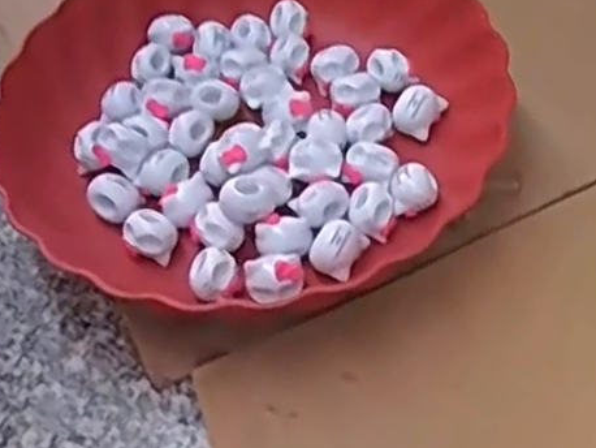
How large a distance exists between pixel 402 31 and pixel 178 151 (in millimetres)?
138

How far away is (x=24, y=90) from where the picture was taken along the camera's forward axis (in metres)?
0.464

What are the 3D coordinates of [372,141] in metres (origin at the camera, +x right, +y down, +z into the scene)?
(0.037, -0.041, 0.451)

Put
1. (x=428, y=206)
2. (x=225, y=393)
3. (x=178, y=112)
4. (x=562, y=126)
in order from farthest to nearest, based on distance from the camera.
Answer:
(x=562, y=126)
(x=178, y=112)
(x=428, y=206)
(x=225, y=393)

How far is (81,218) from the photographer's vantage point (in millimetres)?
439

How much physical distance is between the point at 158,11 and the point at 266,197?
15.6 centimetres

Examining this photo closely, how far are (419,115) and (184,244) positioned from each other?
13.6 cm

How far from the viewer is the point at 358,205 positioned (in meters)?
0.427

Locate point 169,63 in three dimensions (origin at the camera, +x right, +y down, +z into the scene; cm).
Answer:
(-7.1, -8.9, 50.0)

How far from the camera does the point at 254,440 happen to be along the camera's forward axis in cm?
37.5

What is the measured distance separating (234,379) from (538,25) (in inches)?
12.29

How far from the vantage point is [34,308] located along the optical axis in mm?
436

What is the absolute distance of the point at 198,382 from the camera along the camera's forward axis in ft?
1.301

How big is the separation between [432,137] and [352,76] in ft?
0.179

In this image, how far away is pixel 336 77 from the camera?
475 millimetres

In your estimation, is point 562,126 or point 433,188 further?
point 562,126

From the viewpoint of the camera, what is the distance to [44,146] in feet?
1.502

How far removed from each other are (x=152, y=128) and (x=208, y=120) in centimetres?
2.9

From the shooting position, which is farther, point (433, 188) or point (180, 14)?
point (180, 14)

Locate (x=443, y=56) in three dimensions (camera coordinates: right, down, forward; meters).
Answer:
(0.077, -0.089, 0.477)

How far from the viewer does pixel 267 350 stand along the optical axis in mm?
393

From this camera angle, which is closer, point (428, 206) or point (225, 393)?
point (225, 393)

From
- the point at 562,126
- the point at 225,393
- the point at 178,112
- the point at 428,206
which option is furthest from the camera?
the point at 562,126
